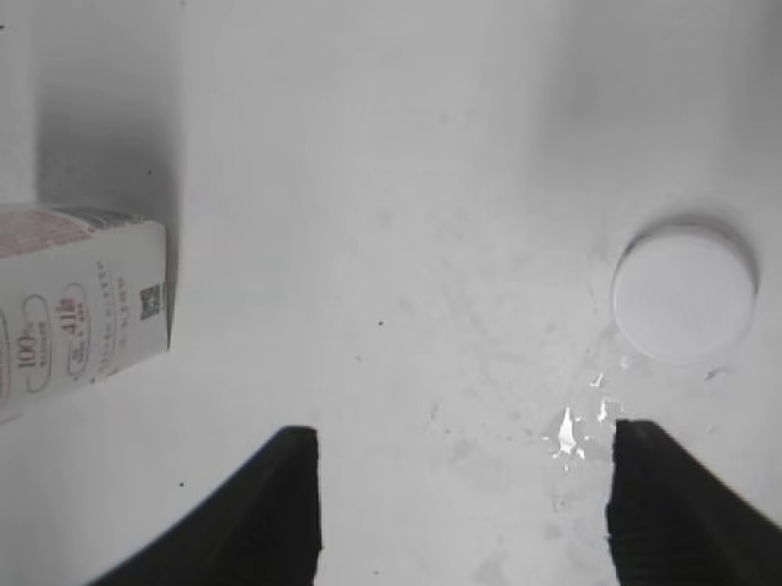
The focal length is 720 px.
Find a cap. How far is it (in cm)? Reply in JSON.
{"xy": [682, 291], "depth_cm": 20.9}
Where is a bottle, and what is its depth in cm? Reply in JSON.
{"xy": [74, 303], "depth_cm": 22.0}
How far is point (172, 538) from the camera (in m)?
0.08
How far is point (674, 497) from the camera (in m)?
0.09
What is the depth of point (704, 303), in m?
0.21
